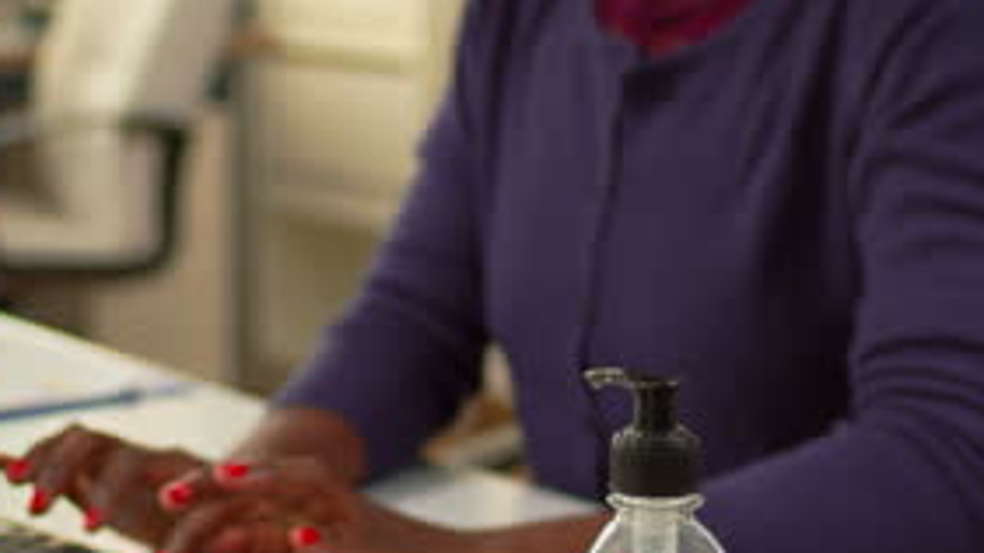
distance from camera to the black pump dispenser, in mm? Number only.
1188
